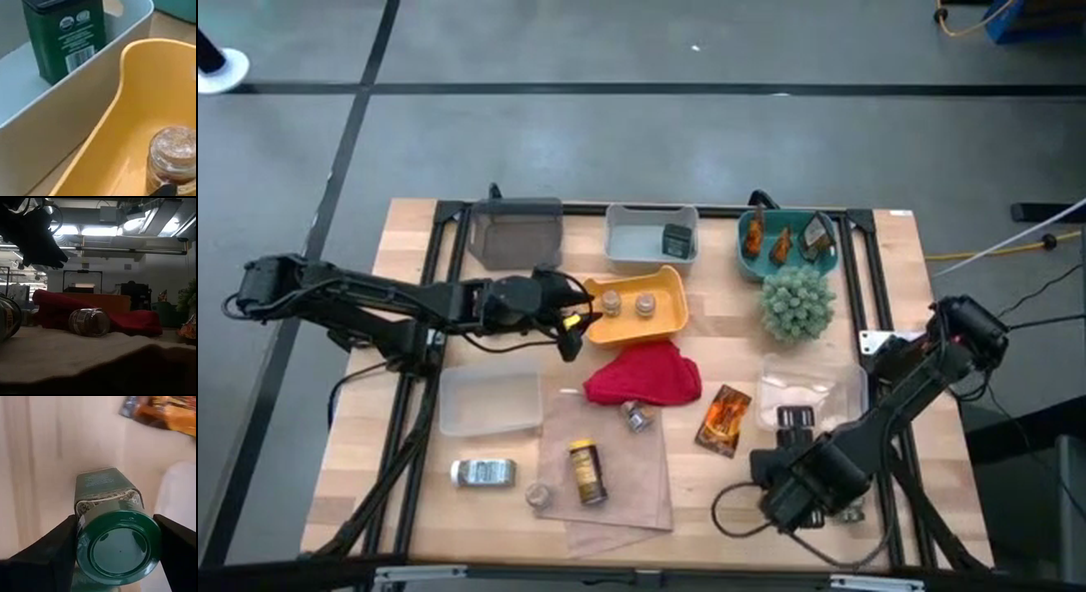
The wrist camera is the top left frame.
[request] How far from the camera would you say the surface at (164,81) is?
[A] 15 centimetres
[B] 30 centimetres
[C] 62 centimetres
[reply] [B] 30 centimetres
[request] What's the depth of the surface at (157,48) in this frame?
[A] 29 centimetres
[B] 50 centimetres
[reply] [A] 29 centimetres
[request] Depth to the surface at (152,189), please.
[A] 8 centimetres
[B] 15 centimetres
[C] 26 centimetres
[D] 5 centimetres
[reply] [C] 26 centimetres
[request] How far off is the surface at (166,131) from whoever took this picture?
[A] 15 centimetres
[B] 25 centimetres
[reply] [B] 25 centimetres
